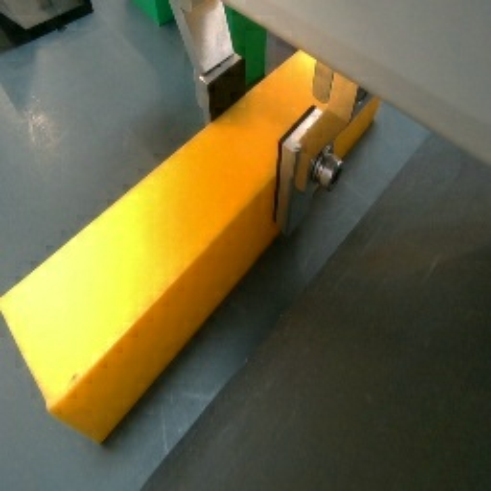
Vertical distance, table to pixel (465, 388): 6.2 cm
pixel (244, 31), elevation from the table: 3.0 cm
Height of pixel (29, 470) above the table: 0.0 cm
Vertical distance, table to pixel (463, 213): 4.6 cm
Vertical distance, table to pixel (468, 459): 6.6 cm
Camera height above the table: 12.1 cm
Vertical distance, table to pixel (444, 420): 6.2 cm
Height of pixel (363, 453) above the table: 5.4 cm
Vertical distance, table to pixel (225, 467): 2.8 cm
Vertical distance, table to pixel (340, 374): 4.1 cm
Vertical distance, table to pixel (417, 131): 0.0 cm
